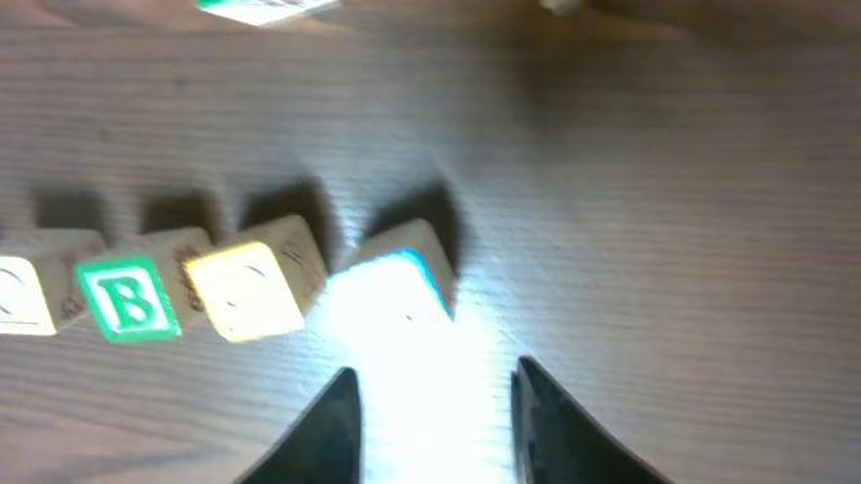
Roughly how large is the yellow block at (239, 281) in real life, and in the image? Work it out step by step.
Real size ~ 3.1 cm
Edges: (224, 249), (265, 336)
Apparent size = sqrt((265 - 224)**2 + (336 - 249)**2) = 96 px
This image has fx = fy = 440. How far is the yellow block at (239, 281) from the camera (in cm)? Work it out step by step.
Depth = focal length * real size / apparent size = 440 * 3.1 / 96 = 14.2 cm
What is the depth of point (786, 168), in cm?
13.8
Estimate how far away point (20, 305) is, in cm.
14.9
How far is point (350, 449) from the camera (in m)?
0.08
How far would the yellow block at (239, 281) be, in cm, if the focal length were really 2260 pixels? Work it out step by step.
Depth = focal length * real size / apparent size = 2260 * 3.1 / 96 = 73.0 cm
